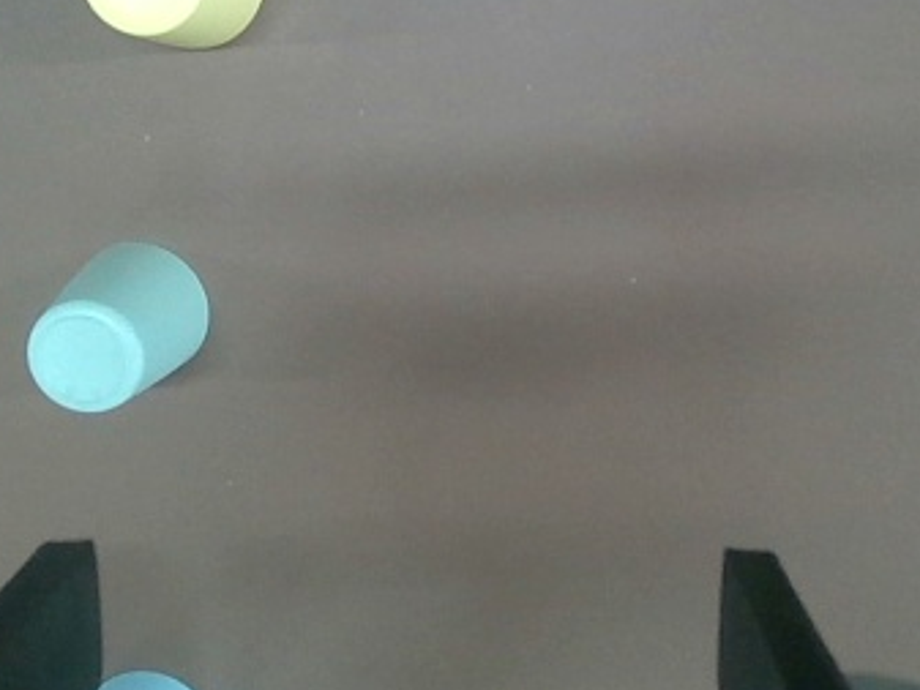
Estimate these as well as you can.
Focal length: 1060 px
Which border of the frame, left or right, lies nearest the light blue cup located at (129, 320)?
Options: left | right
left
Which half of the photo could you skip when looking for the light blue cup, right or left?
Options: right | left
right
